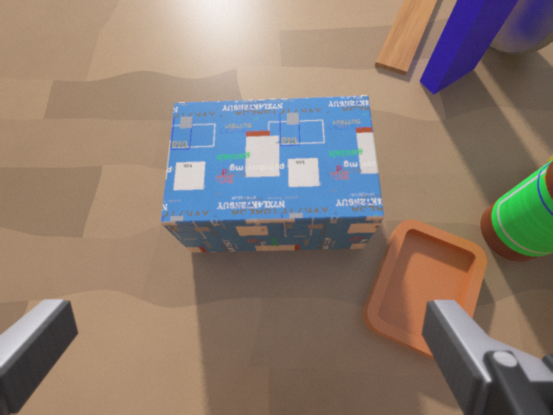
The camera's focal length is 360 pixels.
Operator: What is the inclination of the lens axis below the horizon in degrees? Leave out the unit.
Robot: 68
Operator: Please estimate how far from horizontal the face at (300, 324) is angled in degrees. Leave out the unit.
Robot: 0
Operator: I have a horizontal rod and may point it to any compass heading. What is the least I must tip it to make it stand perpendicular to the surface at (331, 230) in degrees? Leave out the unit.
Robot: 0
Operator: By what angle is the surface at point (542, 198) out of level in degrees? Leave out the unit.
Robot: 90
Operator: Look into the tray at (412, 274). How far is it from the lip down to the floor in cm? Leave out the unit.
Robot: 0.8
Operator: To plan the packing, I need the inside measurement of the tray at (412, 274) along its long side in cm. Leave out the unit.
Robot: 6.1
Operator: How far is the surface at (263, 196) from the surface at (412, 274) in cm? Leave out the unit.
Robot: 10.8
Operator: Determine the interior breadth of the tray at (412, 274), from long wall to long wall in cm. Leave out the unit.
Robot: 4.3
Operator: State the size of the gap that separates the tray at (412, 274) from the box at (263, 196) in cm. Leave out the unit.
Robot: 1.4
